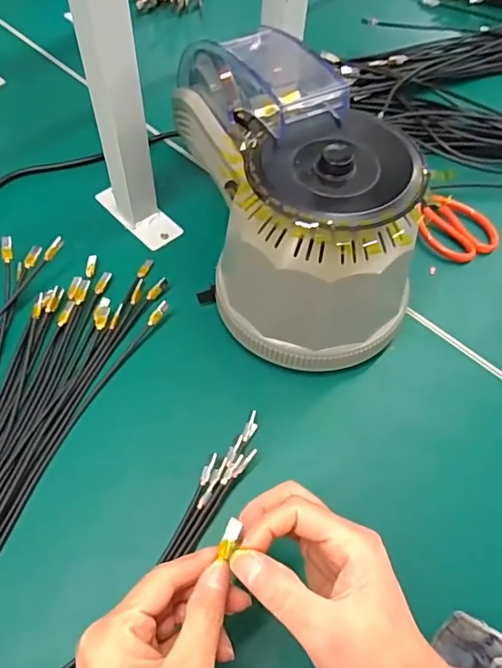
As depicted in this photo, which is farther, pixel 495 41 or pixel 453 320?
pixel 495 41

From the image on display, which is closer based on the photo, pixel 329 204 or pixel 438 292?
pixel 329 204

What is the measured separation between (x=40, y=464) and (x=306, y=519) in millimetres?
220

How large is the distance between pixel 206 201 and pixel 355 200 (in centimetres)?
21.9

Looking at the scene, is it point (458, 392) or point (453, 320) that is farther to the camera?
point (453, 320)

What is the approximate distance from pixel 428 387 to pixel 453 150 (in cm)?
29.5

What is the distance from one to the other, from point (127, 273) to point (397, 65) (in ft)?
1.451

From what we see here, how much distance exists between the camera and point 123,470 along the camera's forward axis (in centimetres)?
39.1

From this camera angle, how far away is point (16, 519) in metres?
0.345

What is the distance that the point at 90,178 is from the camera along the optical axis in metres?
0.535

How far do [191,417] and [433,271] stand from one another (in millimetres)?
265

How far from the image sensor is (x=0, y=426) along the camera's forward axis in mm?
376

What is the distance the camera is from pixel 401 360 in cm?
42.1

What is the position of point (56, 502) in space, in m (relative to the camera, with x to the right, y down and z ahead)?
(-0.144, 0.125, 0.361)

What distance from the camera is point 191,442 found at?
0.406 meters

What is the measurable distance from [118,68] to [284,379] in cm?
26.6

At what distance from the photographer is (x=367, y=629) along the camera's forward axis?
0.219 meters

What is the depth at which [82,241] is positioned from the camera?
48.2cm

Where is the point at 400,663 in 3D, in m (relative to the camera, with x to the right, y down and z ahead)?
(0.067, 0.148, 0.221)

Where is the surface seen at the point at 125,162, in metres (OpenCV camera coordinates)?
(-0.108, -0.146, 0.437)

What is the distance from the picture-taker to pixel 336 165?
1.094 feet

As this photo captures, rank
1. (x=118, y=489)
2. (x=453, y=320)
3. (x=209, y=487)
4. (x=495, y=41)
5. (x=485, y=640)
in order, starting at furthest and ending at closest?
(x=495, y=41)
(x=453, y=320)
(x=118, y=489)
(x=209, y=487)
(x=485, y=640)

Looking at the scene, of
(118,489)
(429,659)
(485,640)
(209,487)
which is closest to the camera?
(429,659)
